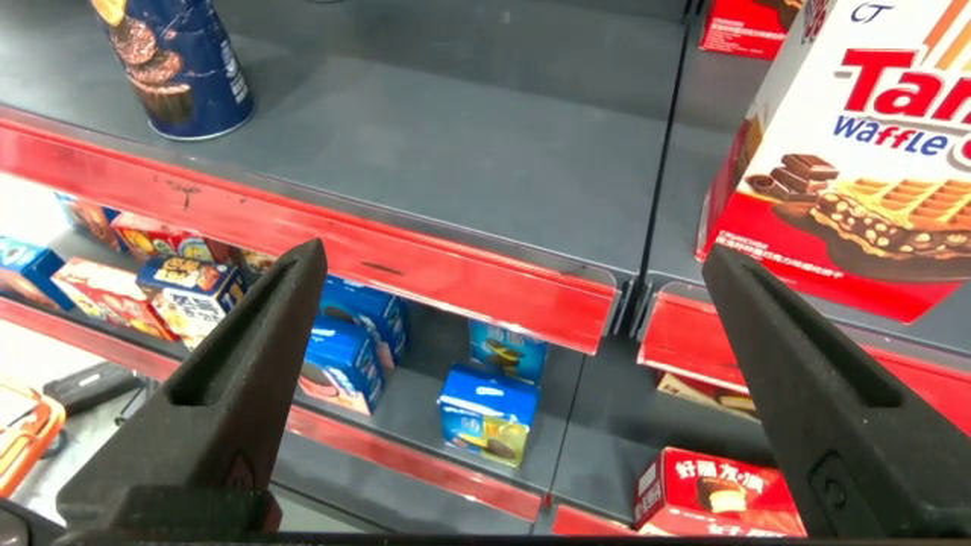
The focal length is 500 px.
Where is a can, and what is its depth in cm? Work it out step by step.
Position in the image: (167, 32)
Endpoints: (130, 80), (226, 34)
Size in pixels = √((226 − 130)² + (80 − 34)²) = 106 px
True size ≈ 6.0 cm
Distance from the camera = focal length × true size / size in pixels = 500 × 6.0 / 106 = 28.3 cm
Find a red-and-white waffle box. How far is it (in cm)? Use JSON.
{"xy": [706, 493], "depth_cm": 47.2}
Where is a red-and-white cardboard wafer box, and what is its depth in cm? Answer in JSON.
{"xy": [841, 194], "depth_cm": 19.6}
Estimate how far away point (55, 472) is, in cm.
103.6
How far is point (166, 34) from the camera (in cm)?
26.4
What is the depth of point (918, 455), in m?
0.068
